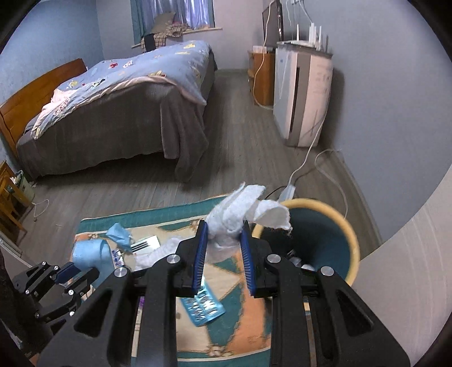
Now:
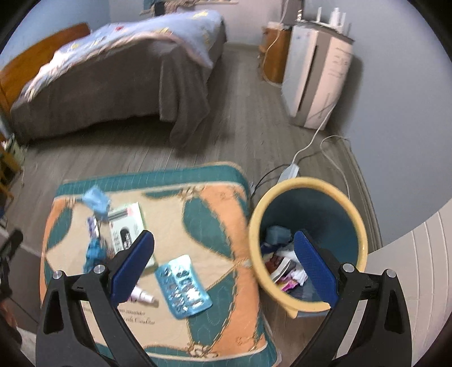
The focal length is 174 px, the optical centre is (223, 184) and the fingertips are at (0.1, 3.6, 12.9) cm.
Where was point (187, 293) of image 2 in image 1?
[204, 304]
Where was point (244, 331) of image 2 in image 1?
[253, 331]
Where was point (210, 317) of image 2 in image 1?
[224, 322]
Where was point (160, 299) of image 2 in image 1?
[181, 311]
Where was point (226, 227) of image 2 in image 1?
[231, 248]
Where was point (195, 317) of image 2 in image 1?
[211, 323]
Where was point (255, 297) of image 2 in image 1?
[261, 303]
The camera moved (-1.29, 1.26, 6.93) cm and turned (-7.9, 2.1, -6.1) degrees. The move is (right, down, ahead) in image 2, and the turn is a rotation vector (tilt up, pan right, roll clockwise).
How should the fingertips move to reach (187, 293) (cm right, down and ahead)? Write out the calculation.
Same point in image 1: (204, 304)
Lens distortion: too large to triangulate
Estimated depth ~ 22.4 cm
Right of the camera ~ -5.5 cm
Down from the camera ~ 16.7 cm
From the fingertips = (right, down, depth) - fingertips = (-5.5, 16.7, 22.4) - (0.1, 3.6, 12.9) = (-5.6, 13.1, 9.5) cm
Between the fingers? no
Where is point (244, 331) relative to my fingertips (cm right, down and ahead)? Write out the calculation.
Same point in image 1: (253, 331)
Lens distortion: too large to triangulate
Estimated depth ~ 19.2 cm
Right of the camera ~ 3.1 cm
Down from the camera ~ 22.2 cm
From the fingertips = (right, down, depth) - fingertips = (3.1, 22.2, 19.2) - (0.1, 3.6, 12.9) = (3.0, 18.6, 6.3) cm
Between the fingers? no
